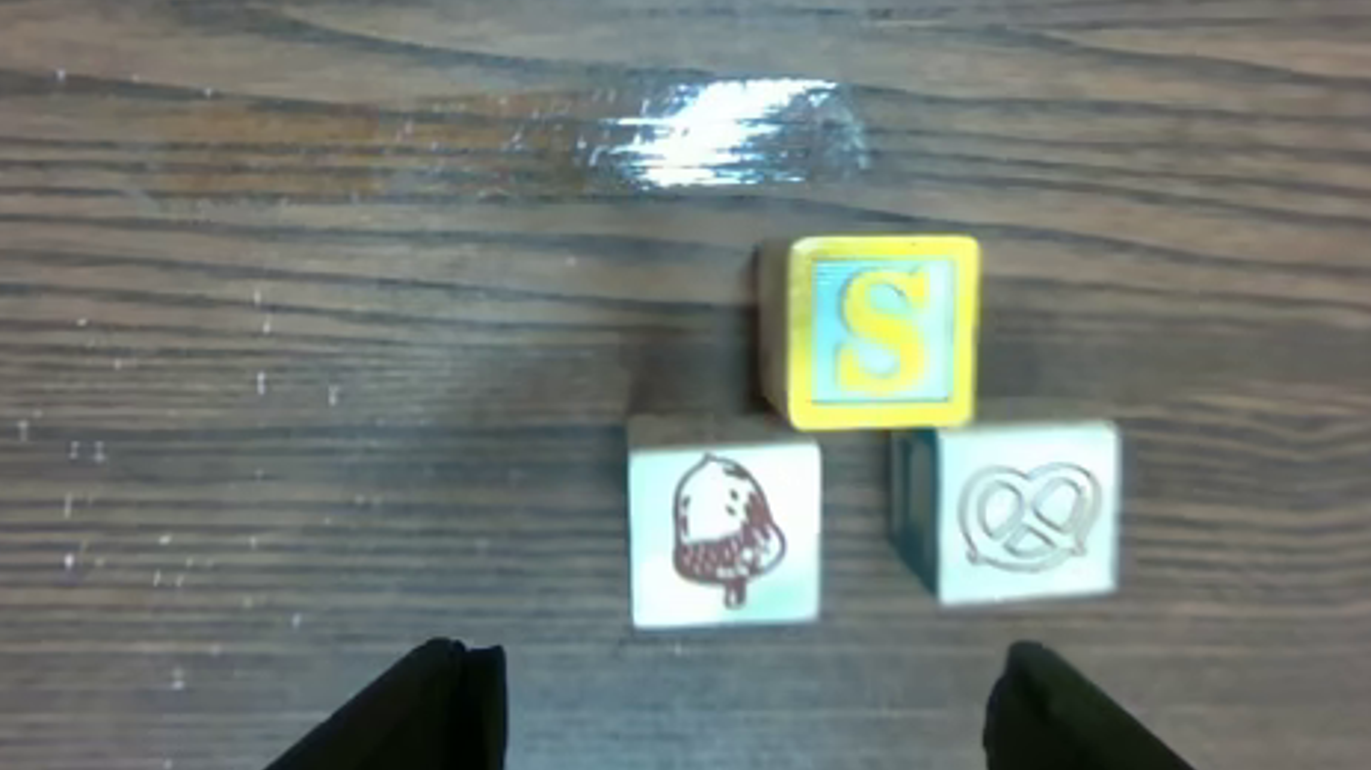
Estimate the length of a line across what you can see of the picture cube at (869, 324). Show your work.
Real size: about 3.0 cm
Edge pixels: (869, 238), (869, 427)
Size in the image = 427 - 238 = 189 px
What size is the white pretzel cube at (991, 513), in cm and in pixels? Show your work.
Real size: about 3.8 cm
Edge pixels: (892, 517), (1117, 510)
Size in the image = sqrt((1117 - 892)^2 + (517 - 510)^2) = 225 px
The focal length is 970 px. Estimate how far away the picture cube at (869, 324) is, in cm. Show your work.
Distance = focal length * real size / size in the image = 970 * 3.0 / 189 = 15.4 cm
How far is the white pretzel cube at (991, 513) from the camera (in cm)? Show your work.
Distance = focal length * real size / size in the image = 970 * 3.8 / 225 = 16.4 cm
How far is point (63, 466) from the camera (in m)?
0.170
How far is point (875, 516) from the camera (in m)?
0.186
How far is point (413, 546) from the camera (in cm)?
17.8
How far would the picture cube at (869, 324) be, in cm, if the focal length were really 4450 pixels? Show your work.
Distance = focal length * real size / size in the image = 4450 * 3.0 / 189 = 70.6 cm
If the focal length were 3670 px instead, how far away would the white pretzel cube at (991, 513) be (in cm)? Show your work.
Distance = focal length * real size / size in the image = 3670 * 3.8 / 225 = 62.0 cm
